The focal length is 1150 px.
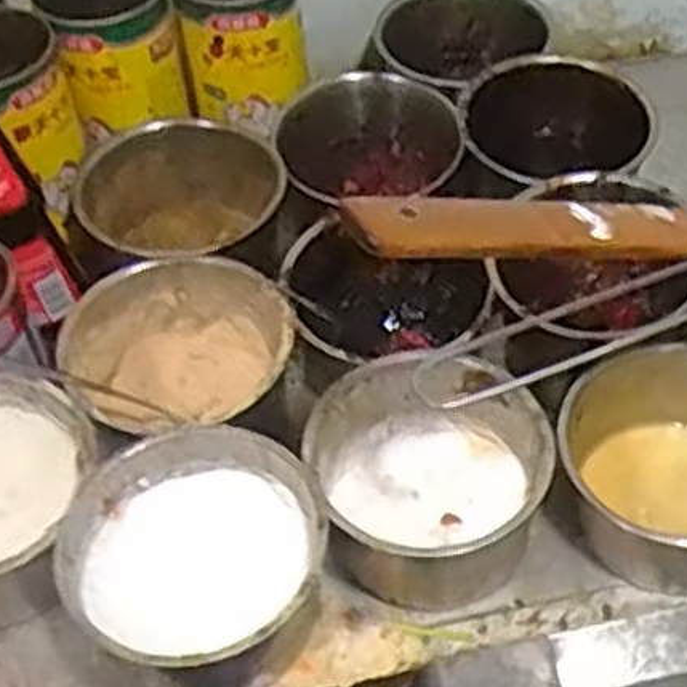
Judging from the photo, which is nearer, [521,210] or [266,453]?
[521,210]

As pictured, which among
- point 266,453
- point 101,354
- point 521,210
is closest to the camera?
point 521,210

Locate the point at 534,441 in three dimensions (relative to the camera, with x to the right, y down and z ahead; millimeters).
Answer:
(123, 63, 739)

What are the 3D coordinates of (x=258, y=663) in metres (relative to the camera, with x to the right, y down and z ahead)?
(-0.053, 0.202, 0.735)

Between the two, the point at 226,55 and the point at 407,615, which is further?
the point at 226,55

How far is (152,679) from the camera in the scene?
0.727 m

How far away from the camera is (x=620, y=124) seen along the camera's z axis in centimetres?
94.7

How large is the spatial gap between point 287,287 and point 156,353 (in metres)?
0.130

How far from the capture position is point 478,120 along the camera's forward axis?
0.931 meters

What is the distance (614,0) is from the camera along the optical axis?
3.646 feet

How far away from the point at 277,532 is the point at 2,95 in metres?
0.366

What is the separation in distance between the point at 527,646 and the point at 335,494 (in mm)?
165

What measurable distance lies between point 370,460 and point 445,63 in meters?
0.463

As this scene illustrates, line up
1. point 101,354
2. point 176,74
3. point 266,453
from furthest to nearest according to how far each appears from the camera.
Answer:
point 176,74
point 101,354
point 266,453

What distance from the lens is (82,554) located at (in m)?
0.737

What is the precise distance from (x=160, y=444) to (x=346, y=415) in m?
0.124

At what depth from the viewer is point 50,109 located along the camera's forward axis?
0.879 metres

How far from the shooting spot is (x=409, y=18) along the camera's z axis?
1068 mm

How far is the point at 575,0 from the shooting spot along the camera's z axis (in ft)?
3.608

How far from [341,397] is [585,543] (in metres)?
0.192

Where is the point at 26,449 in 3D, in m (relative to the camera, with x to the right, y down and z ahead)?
(-0.210, 0.070, 0.789)

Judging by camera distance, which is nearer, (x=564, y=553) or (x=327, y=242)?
(x=564, y=553)

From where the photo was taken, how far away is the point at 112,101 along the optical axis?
924mm
